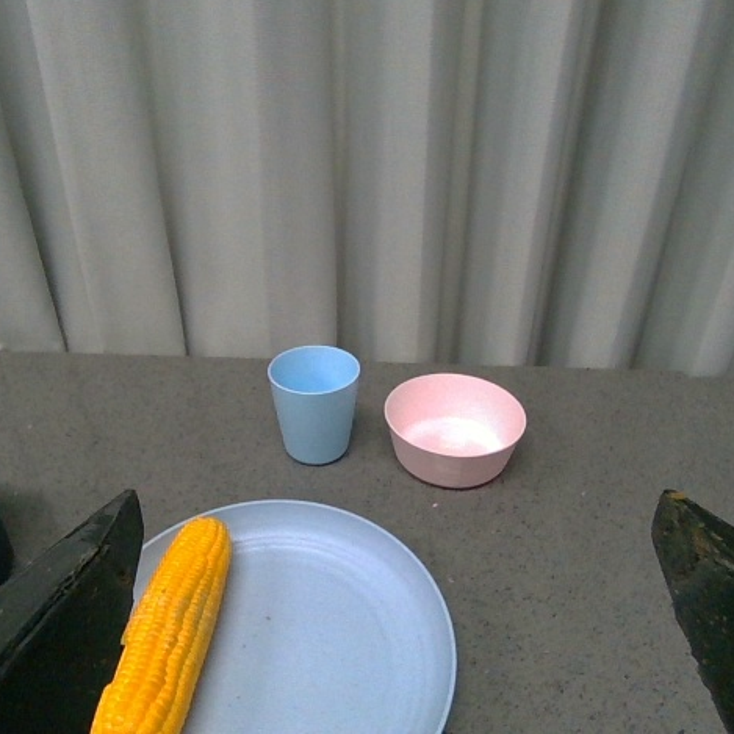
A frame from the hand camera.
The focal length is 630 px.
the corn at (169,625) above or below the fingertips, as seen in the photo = below
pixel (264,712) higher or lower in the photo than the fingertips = lower
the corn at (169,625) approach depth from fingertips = 15.0 centimetres
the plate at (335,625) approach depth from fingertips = 18.4 centimetres
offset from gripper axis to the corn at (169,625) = left: 10.0 centimetres / down: 22.8 centimetres
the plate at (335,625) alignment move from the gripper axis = left: 0.8 centimetres / down: 27.2 centimetres
